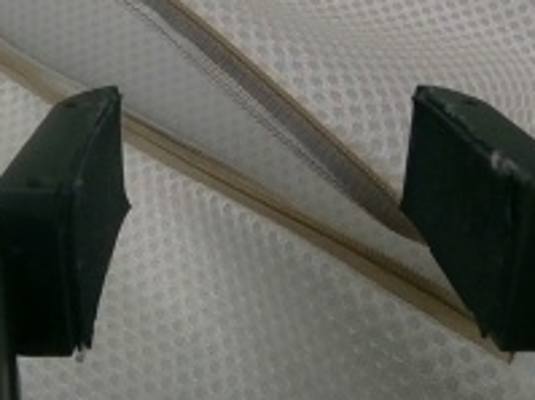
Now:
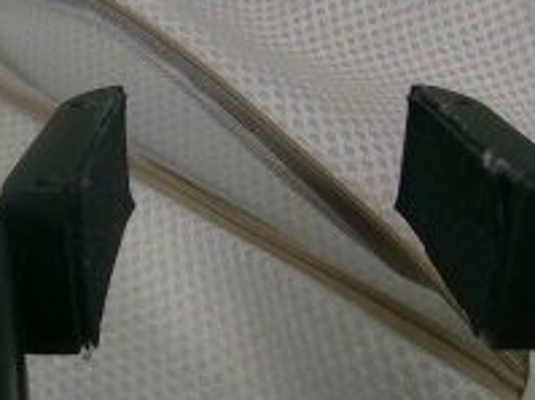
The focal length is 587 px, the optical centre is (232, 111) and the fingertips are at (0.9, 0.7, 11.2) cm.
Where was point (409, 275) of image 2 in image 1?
[399, 229]
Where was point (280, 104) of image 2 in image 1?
[262, 45]
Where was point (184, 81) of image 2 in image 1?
[158, 22]
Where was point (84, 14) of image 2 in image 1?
out of view
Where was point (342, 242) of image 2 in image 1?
[327, 196]
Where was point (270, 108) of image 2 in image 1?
[251, 49]
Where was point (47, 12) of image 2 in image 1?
out of view
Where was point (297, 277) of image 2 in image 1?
[278, 232]
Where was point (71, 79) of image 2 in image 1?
[38, 25]
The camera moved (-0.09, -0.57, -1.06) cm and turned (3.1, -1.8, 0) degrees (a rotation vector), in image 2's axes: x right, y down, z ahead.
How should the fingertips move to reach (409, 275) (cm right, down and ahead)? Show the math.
Same point in image 1: (399, 229)
Lens distortion: small, but the parallax is too slight for a reliable depth
Depth ≈ 13.4 cm
Right of the camera = (x - centre x) × depth / focal length = (409 - 232) × 13.4 / 587 = 4.0 cm
Down from the camera = (y - centre y) × depth / focal length = (275 - 111) × 13.4 / 587 = 3.7 cm
From the fingertips = (right, down, depth) - fingertips = (4.0, 3.7, 13.4) - (0.9, 0.7, 11.2) = (3.1, 3.0, 2.2) cm
Is that point where the fingertips would close? no
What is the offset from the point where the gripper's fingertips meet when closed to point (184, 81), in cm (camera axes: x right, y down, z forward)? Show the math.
Same point in image 1: (158, 22)
Lens distortion: small
Corrected for the turn = (158, 22) rotated by (-3.1, 1.8, 0) degrees = (177, 55)
Disparity in y = 55 - 81 = -26 px
Pixels from centre = 55 - 111 = -56 px
Depth = (focal length × move down - pixels from centre × move ahead) / disparity = (587 × (-0.57) - (-56) × (-1.06)) / (-26) = (-334.59 - 59.36) / (-26) = -393.95 / (-26) = 15.2 cm
Right of the camera = (x - centre x) × depth / focal length = (184 - 232) × 15.2 / 587 = -1.2 cm
Down from the camera = (y - centre y) × depth / focal length = (81 - 111) × 15.2 / 587 = -0.8 cm
From the fingertips = (right, down, depth) - fingertips = (-1.2, -0.8, 15.2) - (0.9, 0.7, 11.2) = (-2.1, -1.5, 4.0) cm
Is that point where the fingertips would close? no
